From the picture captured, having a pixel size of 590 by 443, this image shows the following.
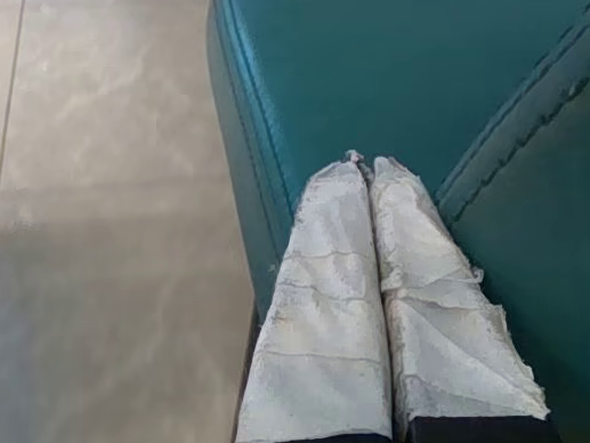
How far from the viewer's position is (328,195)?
0.122 m

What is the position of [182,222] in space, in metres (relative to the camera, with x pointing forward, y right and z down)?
(1.115, -0.169, 0.000)

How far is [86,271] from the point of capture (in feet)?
3.387

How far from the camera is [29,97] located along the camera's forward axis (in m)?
1.318

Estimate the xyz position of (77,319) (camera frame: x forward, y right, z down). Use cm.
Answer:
(96.8, -28.4, 12.6)

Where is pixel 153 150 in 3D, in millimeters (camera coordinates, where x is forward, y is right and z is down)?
(1235, -235, -119)

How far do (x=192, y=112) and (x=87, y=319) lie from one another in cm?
48.8

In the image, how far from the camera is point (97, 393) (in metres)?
0.889

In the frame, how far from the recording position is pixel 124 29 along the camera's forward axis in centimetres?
151.7

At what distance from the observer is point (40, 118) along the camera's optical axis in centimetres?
128.1

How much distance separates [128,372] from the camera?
3.000 ft

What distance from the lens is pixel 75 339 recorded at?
946 mm

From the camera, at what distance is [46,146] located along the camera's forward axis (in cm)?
122.4

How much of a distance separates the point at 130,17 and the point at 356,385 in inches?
62.25

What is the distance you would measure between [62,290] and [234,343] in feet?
0.815
